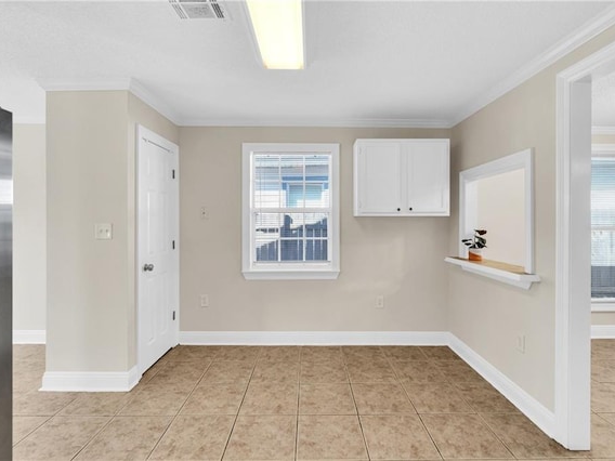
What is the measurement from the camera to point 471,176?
331 centimetres

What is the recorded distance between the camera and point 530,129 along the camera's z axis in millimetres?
2417

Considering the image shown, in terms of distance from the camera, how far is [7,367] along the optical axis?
1409 millimetres

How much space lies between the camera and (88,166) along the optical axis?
2.80m

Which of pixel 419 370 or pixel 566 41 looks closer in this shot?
pixel 566 41

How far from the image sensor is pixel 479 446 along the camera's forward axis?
6.80 feet

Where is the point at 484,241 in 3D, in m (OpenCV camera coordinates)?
(1.64, 0.11, 3.17)

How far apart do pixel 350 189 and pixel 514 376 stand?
2.27 meters

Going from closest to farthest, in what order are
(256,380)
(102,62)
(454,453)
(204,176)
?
(454,453), (102,62), (256,380), (204,176)

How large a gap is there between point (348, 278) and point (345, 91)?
6.39ft

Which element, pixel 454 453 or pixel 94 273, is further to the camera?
pixel 94 273

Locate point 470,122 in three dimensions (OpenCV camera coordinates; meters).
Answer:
(1.60, -1.06, 3.35)

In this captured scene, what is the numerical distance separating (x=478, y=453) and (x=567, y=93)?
2.22 meters

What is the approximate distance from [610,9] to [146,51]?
2662mm

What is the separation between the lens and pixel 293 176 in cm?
389

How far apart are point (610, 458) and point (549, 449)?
1.02ft

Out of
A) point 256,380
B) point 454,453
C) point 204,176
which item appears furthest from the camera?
point 204,176

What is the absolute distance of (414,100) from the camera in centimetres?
316

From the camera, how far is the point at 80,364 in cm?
281

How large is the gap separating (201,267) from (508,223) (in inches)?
134

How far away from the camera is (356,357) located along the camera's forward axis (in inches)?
136

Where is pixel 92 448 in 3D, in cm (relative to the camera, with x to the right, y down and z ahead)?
(-130, 132, 211)

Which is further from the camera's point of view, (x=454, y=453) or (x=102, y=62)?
(x=102, y=62)
